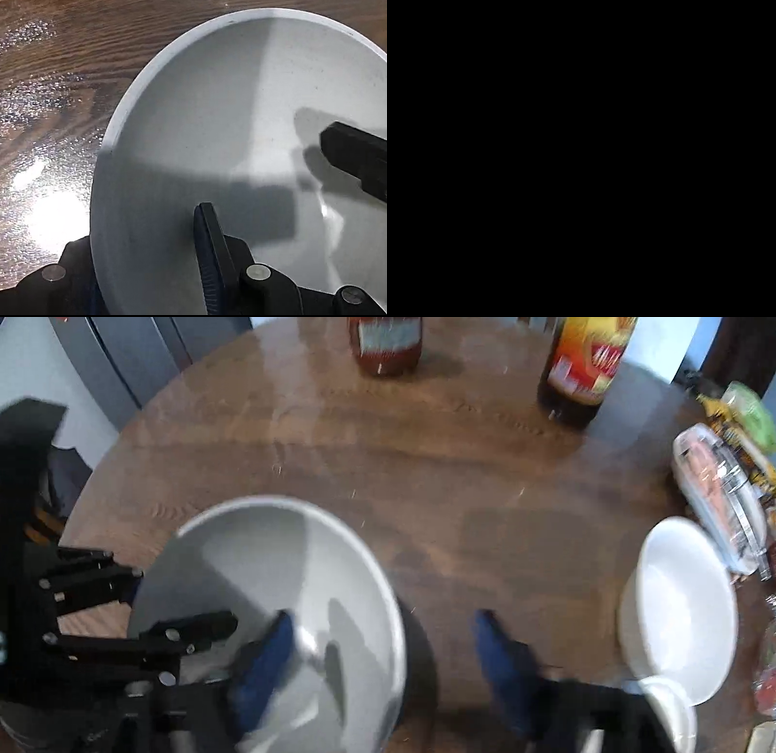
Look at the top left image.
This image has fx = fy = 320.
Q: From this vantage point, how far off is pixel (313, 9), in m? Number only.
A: 0.183
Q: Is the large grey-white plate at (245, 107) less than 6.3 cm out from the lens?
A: No
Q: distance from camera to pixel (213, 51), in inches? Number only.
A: 4.2
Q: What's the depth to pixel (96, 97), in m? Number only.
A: 0.144
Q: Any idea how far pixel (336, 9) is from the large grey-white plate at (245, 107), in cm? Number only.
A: 12.5
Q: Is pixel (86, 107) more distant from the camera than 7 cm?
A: Yes
